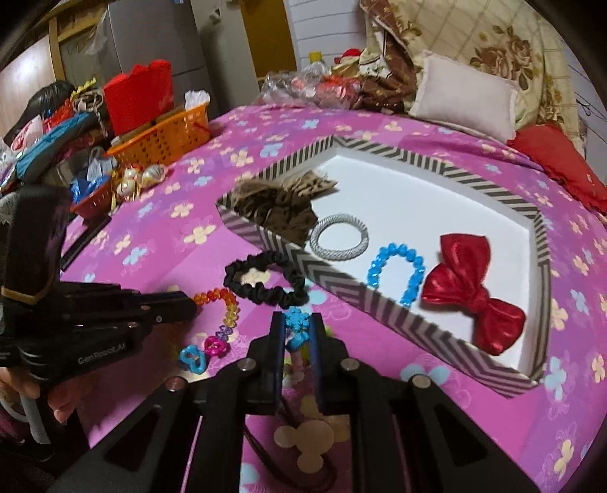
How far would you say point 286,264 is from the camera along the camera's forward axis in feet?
0.60

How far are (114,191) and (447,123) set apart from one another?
3.220 feet

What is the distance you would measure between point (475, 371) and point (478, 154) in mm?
437

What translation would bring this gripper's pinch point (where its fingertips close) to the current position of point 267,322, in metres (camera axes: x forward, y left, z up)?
(0.043, 0.021, -0.012)

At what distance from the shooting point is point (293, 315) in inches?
4.87

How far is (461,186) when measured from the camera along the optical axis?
0.23m

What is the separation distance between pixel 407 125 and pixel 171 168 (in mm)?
557

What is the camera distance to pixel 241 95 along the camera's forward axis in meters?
1.33

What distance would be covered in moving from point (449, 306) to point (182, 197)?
396 millimetres

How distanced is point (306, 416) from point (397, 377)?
63 millimetres

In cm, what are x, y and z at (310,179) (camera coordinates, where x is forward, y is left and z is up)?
(26.5, -2.1, 9.5)

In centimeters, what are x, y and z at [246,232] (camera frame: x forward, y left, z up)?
(22.1, 4.4, 2.6)

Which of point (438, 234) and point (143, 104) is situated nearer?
point (438, 234)

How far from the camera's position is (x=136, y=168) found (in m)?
0.43

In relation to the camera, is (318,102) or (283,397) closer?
(283,397)

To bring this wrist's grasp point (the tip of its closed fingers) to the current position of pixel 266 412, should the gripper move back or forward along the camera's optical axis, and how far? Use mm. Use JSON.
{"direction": "back", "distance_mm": 64}

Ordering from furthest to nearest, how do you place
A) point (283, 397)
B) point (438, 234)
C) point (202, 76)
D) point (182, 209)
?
point (202, 76), point (182, 209), point (438, 234), point (283, 397)

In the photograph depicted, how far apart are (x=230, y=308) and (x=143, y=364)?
0.10 m

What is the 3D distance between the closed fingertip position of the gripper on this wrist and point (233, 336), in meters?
0.06

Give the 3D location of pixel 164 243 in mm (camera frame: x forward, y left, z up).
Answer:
(270, 167, 21)

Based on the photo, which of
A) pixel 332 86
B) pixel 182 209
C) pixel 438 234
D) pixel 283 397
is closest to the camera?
pixel 283 397

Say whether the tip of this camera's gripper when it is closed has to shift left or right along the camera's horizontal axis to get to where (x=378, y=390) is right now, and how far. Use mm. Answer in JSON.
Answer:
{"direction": "right", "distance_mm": 25}

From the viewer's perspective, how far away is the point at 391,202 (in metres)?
0.24

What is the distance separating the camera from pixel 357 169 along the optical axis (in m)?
0.31

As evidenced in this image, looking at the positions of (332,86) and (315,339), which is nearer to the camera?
(315,339)

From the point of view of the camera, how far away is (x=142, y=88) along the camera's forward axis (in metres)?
0.36

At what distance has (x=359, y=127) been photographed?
45.9cm
